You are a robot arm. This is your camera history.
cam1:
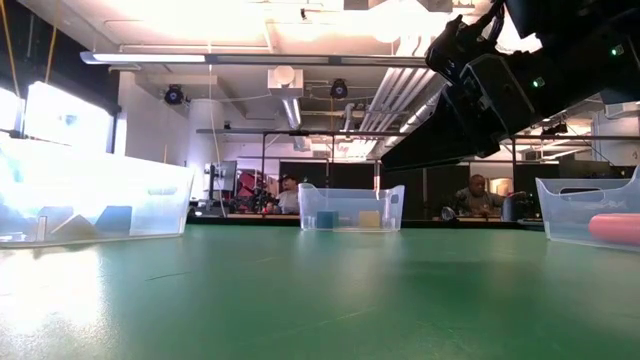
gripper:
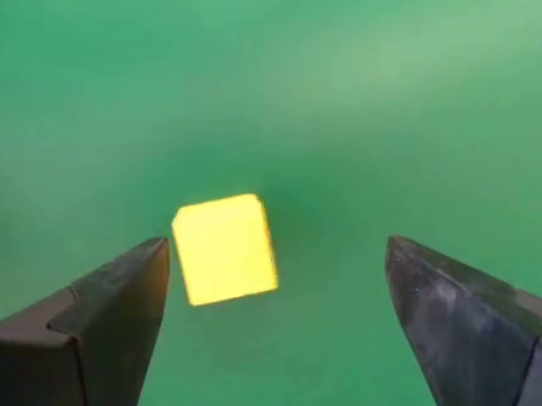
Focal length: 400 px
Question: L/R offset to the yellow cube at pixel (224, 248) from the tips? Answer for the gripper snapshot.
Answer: 0.017 m to the left

